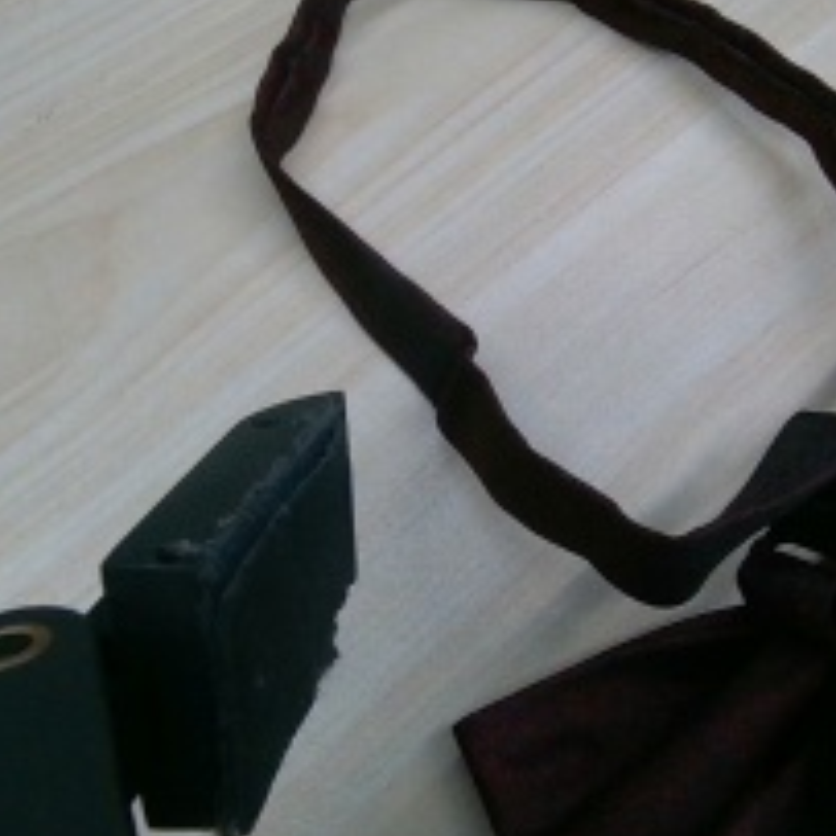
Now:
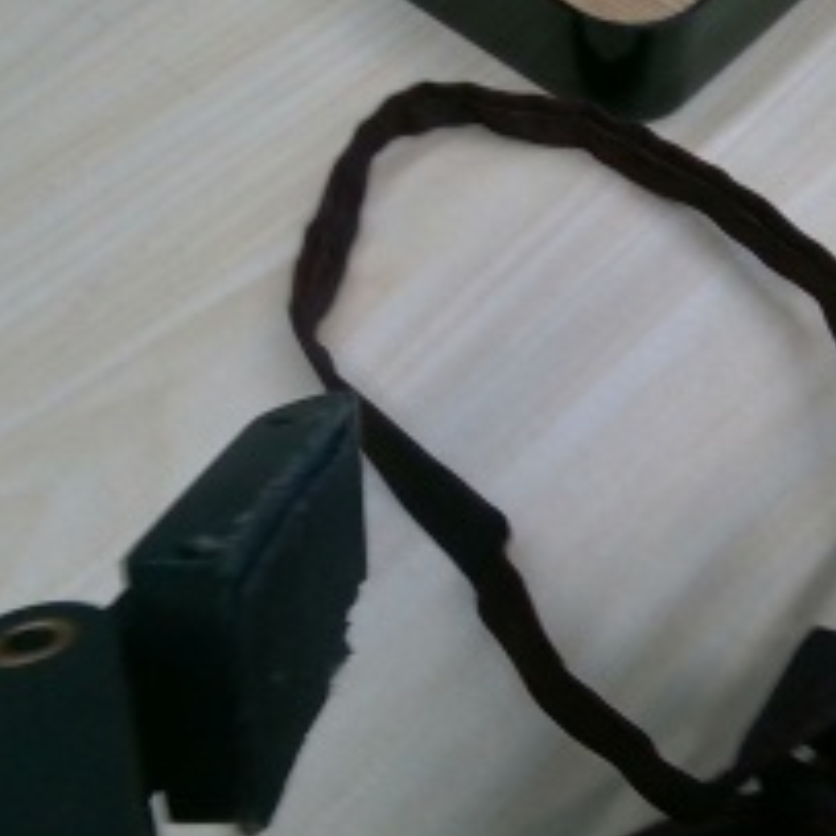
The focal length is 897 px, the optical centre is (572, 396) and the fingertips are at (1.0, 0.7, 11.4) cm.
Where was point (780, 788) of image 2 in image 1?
[762, 588]
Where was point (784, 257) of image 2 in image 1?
[778, 100]
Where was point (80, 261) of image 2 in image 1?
[33, 90]
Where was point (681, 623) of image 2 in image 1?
[659, 451]
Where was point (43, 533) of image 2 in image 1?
out of view
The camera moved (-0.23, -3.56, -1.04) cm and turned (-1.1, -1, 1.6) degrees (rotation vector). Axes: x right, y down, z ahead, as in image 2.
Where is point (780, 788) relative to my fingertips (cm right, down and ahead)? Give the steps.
In image 1: (762, 588)
Lens distortion: small
Without the rotation = (762, 588) rotated by (1.1, 1, -1.6) degrees = (783, 565)
Parallax in y = 565 - 788 = -223 px
Pixels from centre = 565 - 396 = 169 px
Depth = (focal length · move down - pixels from centre · move ahead) / parallax = (897 · (-3.56) - 169 · (-1.04)) / (-223) = (-3193.32 - (-175.76)) / (-223) = -3017.56 / (-223) = 13.5 cm
Right of the camera = (x - centre x) · depth / focal length = (780 - 572) · 13.5 / 897 = 3.1 cm
Down from the camera = (y - centre y) · depth / focal length = (788 - 396) · 13.5 / 897 = 5.9 cm
Offset = (right, down, depth) - fingertips = (3.1, 5.9, 13.5) - (1.0, 0.7, 11.4) = (2.1, 5.2, 2.1) cm
Would closing now pinch that exact spot? no
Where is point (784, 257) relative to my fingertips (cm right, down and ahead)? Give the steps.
In image 1: (778, 100)
Lens distortion: small
Without the rotation = (778, 100) rotated by (1.1, 1, -1.6) degrees = (787, 74)
Parallax in y = 74 - 257 = -183 px
Pixels from centre = 74 - 396 = -322 px
Depth = (focal length · move down - pixels from centre · move ahead) / parallax = (897 · (-3.56) - (-322) · (-1.04)) / (-183) = (-3193.32 - 334.88) / (-183) = -3528.2 / (-183) = 19.3 cm
Right of the camera = (x - centre x) · depth / focal length = (784 - 572) · 19.3 / 897 = 4.6 cm
Down from the camera = (y - centre y) · depth / focal length = (257 - 396) · 19.3 / 897 = -3.0 cm
Offset = (right, down, depth) - fingertips = (4.6, -3.0, 19.3) - (1.0, 0.7, 11.4) = (3.6, -3.7, 7.9) cm
Would closing now pinch that exact spot? no
